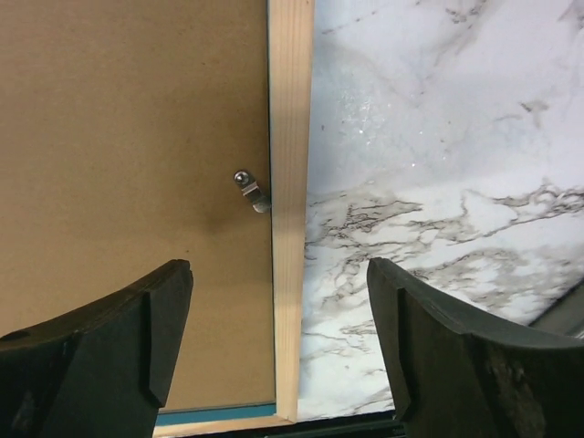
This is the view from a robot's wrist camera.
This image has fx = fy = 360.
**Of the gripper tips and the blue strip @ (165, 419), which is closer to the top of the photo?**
The gripper tips.

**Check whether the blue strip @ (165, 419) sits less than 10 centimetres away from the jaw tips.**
No.

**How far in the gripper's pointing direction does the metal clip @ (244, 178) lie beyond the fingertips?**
0.035 metres.

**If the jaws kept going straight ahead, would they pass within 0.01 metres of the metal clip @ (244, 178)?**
No.

